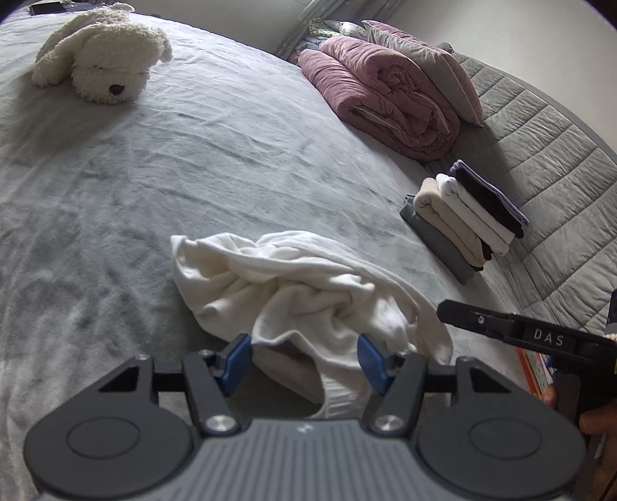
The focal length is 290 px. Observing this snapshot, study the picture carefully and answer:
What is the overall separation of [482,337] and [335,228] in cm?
32.4

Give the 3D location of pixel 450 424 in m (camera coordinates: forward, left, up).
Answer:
(0.055, -0.034, -0.036)

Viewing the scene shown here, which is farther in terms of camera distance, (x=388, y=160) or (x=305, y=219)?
(x=388, y=160)

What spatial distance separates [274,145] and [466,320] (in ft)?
1.192

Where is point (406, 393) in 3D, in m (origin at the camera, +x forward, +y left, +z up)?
(0.072, -0.029, -0.034)

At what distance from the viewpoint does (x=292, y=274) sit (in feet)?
0.580

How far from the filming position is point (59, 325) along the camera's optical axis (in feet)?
0.403

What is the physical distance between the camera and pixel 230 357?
0.344 feet

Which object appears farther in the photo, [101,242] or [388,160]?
[388,160]

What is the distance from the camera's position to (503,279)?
678mm

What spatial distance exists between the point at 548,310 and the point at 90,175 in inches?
39.33

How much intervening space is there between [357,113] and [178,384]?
924 mm

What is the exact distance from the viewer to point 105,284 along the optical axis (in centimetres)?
15.6

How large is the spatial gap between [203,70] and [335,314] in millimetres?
631

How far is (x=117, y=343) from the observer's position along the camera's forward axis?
141 mm

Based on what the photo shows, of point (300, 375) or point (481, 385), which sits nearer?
point (481, 385)

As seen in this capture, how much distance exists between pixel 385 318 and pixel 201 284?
0.398ft

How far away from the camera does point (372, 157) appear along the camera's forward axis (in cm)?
67.2

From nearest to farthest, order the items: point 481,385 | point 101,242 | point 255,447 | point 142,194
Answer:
point 255,447 < point 481,385 < point 101,242 < point 142,194

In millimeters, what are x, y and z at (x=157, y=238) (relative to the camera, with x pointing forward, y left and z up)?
(201, 113, 26)

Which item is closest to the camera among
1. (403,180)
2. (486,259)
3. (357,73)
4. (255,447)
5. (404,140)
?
(255,447)

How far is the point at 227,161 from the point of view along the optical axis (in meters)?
0.321

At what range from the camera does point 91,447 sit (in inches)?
1.63
